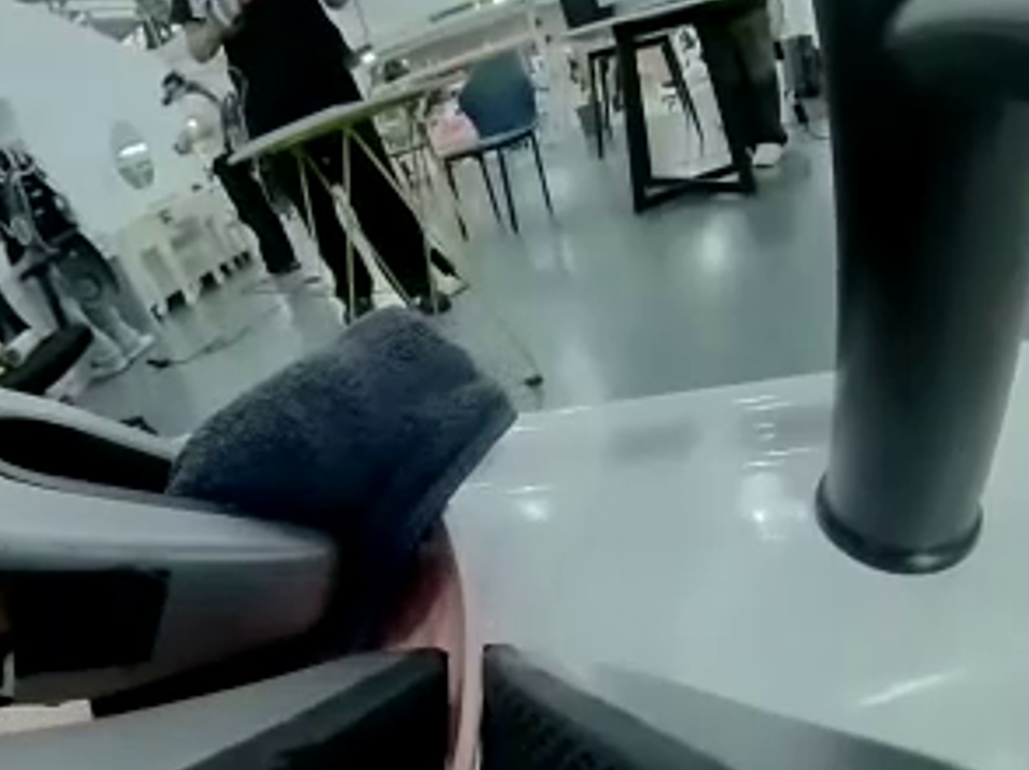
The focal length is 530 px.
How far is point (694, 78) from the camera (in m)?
2.877
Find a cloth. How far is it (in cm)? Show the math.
Position in the image: (348, 425)
Endpoints: (274, 374), (433, 541)
Apparent span = sqrt((433 - 274)^2 + (541 - 374)^2) = 231 px
Real span ≈ 5.8 cm
Distance from the camera = focal length * real span / apparent span = 530 * 5.8 / 231 = 13.3 cm
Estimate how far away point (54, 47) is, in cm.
269.8
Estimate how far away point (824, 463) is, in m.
0.136
